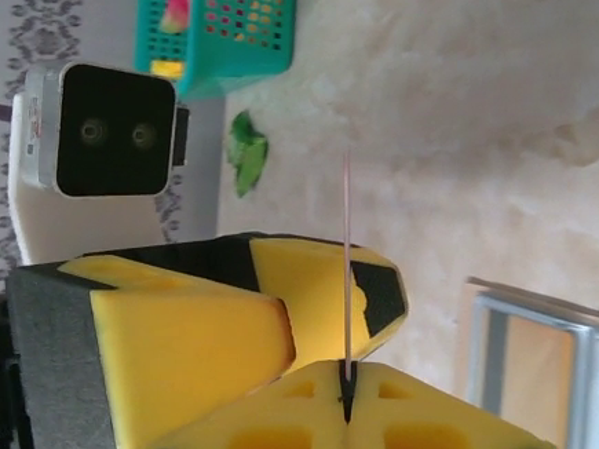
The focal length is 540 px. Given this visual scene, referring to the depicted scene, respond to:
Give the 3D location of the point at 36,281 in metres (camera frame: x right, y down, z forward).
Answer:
(-0.061, 0.013, 0.132)

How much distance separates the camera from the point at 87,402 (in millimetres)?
121

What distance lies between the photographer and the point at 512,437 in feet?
0.218

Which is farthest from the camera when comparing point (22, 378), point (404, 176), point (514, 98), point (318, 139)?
point (318, 139)

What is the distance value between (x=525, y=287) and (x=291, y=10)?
351mm

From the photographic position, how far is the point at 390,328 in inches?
6.30

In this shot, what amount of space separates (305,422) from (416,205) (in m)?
0.278

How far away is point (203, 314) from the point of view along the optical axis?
0.117m

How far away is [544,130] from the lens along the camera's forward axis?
9.83 inches

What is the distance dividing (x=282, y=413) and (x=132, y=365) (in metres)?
0.050

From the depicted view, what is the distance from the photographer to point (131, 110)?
0.181 metres

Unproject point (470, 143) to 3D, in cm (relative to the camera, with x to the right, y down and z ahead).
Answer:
(9.6, -4.5, 29.5)

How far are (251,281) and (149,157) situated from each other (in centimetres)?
5.5

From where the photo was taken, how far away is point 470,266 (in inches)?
11.61

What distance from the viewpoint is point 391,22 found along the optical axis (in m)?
0.363

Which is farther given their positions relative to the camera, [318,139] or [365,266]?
[318,139]

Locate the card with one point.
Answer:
(347, 251)

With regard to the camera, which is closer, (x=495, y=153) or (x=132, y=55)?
(x=495, y=153)
